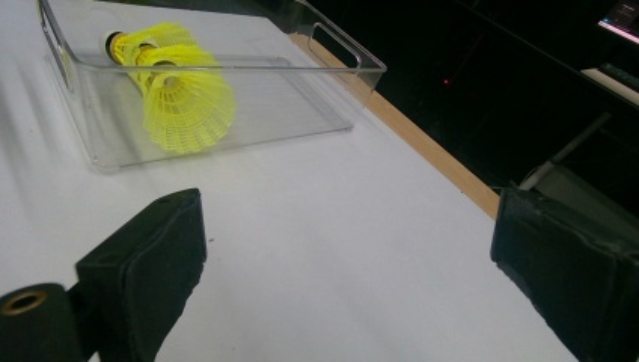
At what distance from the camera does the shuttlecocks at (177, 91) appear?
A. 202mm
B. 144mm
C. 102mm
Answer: A
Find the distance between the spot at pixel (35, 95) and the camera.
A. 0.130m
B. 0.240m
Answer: B
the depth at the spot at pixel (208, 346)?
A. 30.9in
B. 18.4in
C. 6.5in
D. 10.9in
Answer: C
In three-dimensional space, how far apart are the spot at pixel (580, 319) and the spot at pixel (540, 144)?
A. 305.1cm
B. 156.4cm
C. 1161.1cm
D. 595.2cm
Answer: B
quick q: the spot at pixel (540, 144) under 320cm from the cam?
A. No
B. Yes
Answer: B
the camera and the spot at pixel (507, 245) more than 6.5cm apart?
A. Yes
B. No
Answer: A
